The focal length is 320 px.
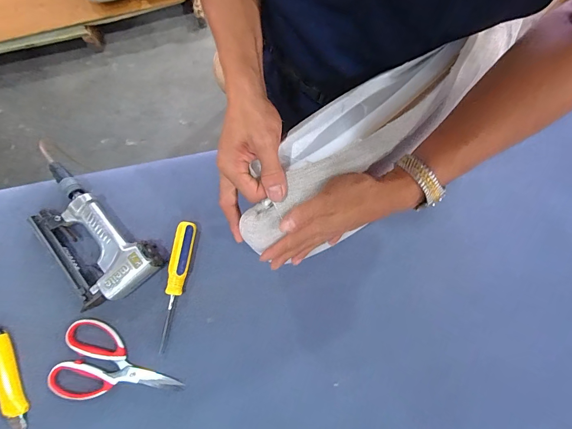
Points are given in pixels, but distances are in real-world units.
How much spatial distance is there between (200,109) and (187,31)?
378 millimetres

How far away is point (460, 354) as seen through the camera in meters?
0.511

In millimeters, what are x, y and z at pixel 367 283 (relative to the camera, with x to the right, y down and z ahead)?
(130, 110, 511)

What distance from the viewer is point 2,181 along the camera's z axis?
1309 millimetres

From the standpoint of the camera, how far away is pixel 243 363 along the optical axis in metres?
0.477

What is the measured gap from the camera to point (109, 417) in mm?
469

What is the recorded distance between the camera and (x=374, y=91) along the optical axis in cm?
37.4

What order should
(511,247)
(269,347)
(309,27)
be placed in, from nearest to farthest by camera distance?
(309,27)
(269,347)
(511,247)

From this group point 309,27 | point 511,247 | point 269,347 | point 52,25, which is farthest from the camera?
point 52,25

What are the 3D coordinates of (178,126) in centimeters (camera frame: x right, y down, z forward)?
(-47.5, -38.9, 141.2)

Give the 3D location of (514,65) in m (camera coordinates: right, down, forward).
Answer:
(0.209, -0.137, 0.294)

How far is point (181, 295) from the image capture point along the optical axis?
0.503 meters

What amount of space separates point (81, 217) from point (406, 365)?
1.833 feet

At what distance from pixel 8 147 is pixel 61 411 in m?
1.344

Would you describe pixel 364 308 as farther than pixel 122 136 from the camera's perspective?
No

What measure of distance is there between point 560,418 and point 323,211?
1.704 feet

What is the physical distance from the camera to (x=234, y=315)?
49.2 cm

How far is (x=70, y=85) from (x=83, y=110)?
130 millimetres

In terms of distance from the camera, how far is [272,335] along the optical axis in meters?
0.487

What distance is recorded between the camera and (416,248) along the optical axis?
0.528 m

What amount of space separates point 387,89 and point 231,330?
39.7 cm

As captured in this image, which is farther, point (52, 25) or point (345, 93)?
point (52, 25)
